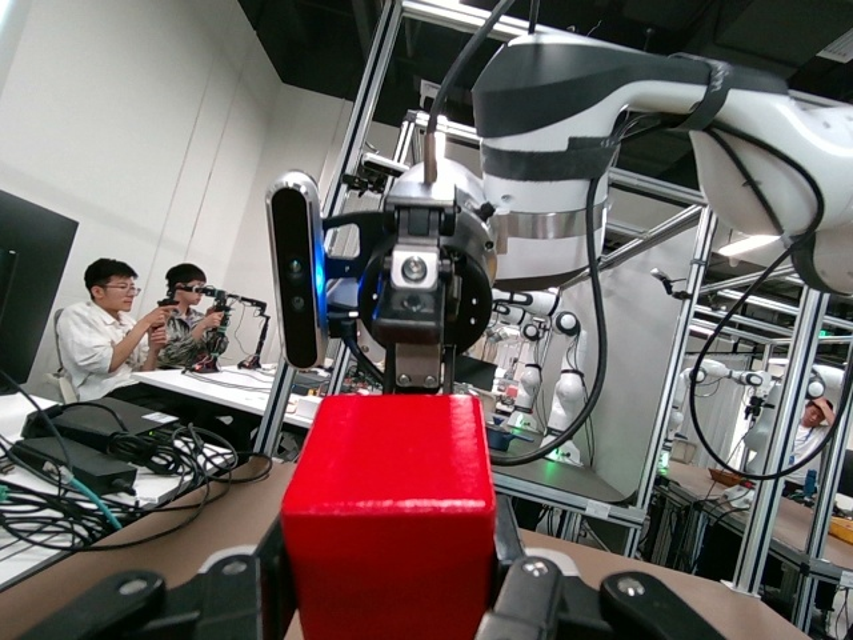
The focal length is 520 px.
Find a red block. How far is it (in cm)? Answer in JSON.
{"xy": [389, 503], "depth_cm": 11.5}
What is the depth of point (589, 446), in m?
2.598
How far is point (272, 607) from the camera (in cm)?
11.9
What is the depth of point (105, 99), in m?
3.072
